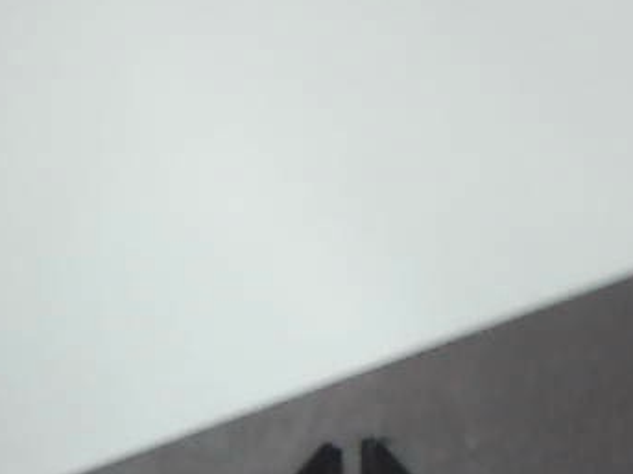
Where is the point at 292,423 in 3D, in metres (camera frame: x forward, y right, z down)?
(0.756, -0.022, 0.170)

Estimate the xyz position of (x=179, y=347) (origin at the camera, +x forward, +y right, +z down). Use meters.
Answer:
(0.831, -0.136, 0.110)

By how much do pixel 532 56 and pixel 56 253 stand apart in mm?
482

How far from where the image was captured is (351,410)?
0.725m

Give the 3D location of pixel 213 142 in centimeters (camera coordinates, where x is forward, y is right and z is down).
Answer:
(76.3, -9.3, -8.5)

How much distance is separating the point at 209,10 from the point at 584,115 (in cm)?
33.0

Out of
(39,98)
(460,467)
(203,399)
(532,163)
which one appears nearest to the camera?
(460,467)

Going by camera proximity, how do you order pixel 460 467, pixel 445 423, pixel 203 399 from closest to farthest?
pixel 460 467 → pixel 445 423 → pixel 203 399

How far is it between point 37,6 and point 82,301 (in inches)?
10.98

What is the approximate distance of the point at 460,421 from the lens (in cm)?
61.5

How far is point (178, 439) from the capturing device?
847mm

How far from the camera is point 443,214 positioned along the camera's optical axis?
0.741 meters

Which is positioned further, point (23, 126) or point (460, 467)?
point (23, 126)

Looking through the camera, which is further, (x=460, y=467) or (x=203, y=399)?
(x=203, y=399)

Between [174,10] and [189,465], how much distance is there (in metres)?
0.410

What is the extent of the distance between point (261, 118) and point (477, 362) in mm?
285

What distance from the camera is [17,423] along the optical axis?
88.9 cm

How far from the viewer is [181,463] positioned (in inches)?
30.95

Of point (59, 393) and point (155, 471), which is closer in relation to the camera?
point (155, 471)

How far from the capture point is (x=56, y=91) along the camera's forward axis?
2.547 ft

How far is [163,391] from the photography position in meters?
0.849

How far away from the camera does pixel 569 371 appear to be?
2.007 feet

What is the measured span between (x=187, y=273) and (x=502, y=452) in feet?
1.229
